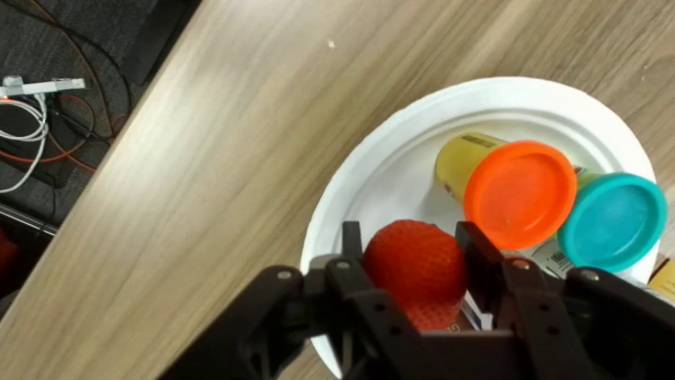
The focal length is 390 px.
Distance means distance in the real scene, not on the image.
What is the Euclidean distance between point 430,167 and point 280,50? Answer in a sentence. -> The Euclidean distance from point 430,167 to point 280,50 measures 4 in.
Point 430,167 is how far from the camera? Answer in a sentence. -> The depth at point 430,167 is 9 in.
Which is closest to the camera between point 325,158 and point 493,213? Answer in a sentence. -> Between point 493,213 and point 325,158, the nearer to the camera turns out to be point 493,213.
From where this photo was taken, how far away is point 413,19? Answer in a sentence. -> Seen from the camera, point 413,19 lies at a depth of 8 in.
